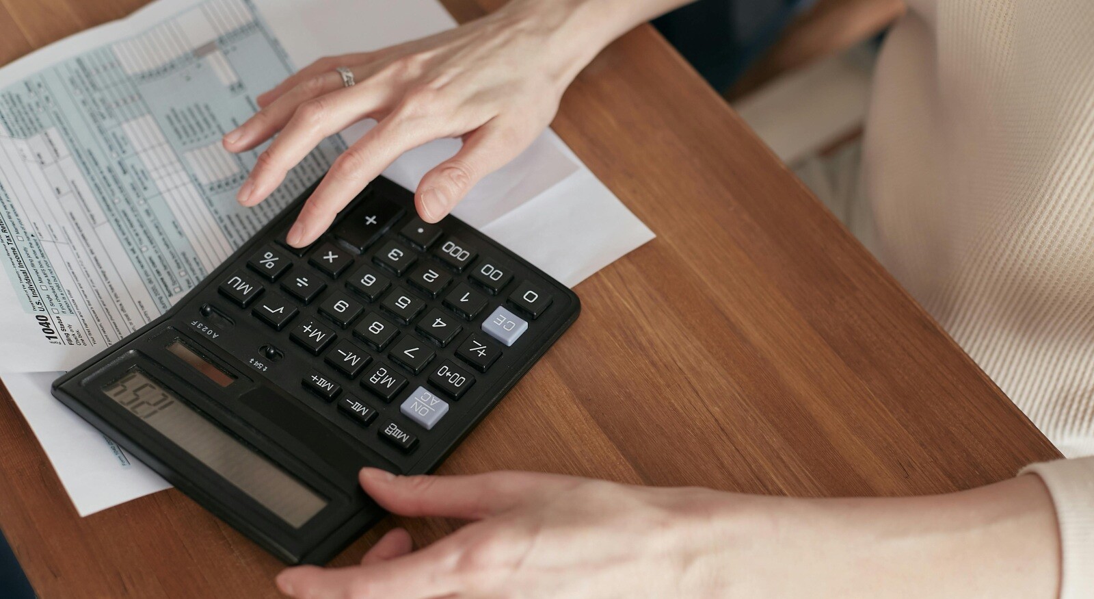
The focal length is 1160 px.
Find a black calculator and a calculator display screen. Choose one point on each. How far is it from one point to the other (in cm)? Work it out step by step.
Black calculator: at (325, 366), depth: about 59.8 cm
Calculator display screen: at (215, 448), depth: about 56.5 cm
Difference across the image: about 6.1 cm
Depth difference = 59.8 - 56.5 = 3.3 cm
Distance = sqrt(difference across the image^2 + depth difference^2) = sqrt(6.1^2 + 3.3^2) = 6.9 cm
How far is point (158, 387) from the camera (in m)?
0.581
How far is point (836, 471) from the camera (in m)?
0.598
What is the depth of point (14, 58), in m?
0.732
